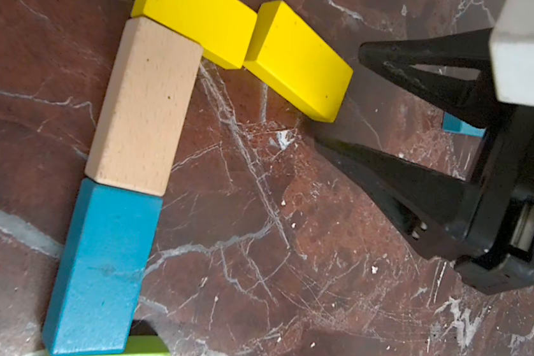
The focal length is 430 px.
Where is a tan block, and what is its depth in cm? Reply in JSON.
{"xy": [145, 110], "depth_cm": 16.2}
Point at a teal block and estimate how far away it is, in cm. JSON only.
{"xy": [101, 269], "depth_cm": 16.0}
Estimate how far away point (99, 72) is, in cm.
16.5
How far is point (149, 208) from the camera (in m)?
0.168
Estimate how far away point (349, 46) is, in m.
0.246
